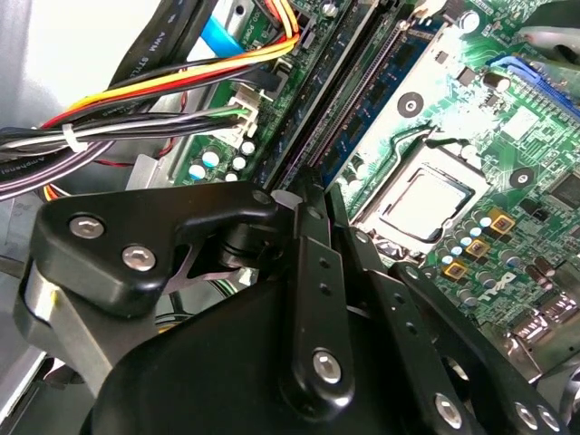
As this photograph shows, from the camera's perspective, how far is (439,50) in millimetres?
151

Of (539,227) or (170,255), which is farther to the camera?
(539,227)

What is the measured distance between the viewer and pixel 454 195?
0.600ft

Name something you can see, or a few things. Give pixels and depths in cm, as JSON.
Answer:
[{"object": "processor", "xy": [426, 204], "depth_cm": 18.5}]

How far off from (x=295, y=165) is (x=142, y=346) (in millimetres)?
122

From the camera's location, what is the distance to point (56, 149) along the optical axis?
11.5 centimetres

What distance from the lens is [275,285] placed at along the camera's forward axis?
0.301ft

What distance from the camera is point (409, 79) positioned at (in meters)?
0.16

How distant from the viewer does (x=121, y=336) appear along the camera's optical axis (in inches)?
2.70

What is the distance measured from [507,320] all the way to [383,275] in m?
0.19

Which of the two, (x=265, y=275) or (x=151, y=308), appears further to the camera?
(x=265, y=275)

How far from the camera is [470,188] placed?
18.1cm

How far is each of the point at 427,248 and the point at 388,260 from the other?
22mm

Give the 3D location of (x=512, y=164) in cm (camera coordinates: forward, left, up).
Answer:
(17.9, -11.3, 2.5)

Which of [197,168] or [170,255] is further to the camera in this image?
[197,168]

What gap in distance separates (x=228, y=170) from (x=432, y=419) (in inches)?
5.21

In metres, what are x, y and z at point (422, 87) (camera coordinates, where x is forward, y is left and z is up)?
(0.159, -0.059, 0.056)

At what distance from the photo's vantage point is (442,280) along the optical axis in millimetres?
219
